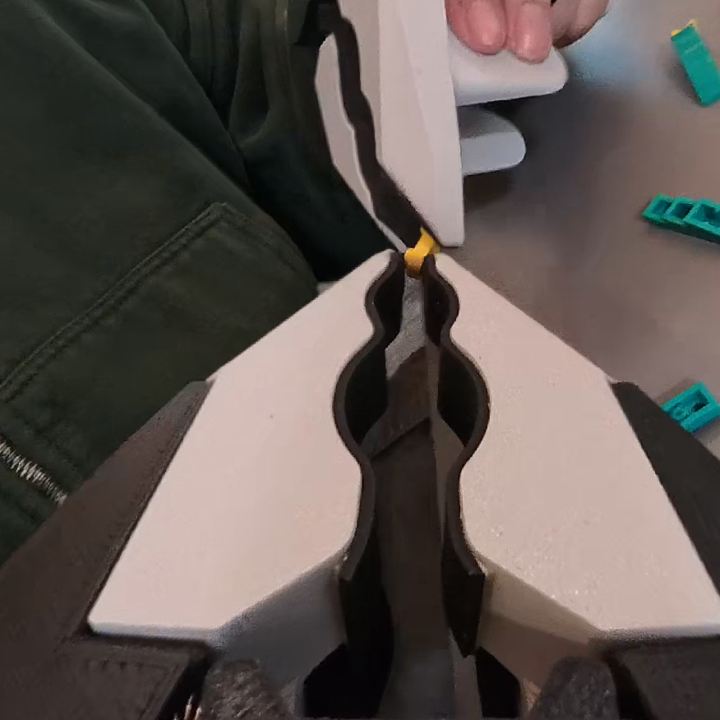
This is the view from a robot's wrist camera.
Operator: Taking depth into account, what's the distance between the surface at (210,168) and the surface at (531,38)? (Unit: centimeters) Number only.
Robot: 19.1
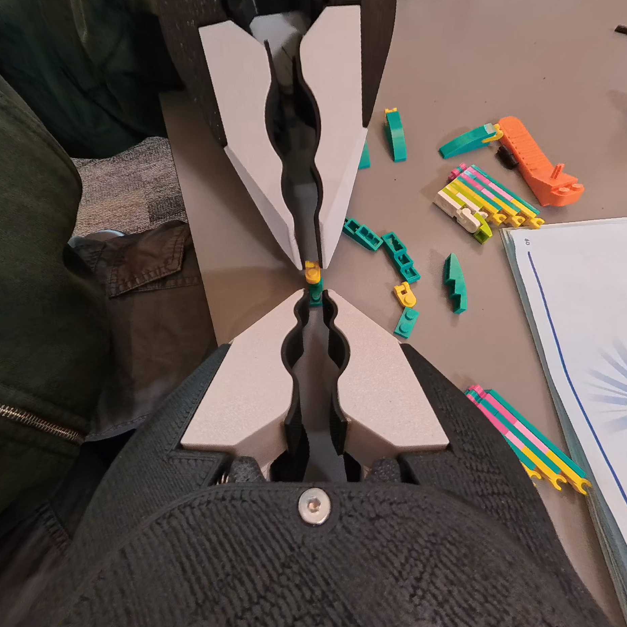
Operator: Taking depth into account, what's the distance between the surface at (212,248) and the surface at (218,377)? (Unit: centimeters) Number only.
Robot: 11.0
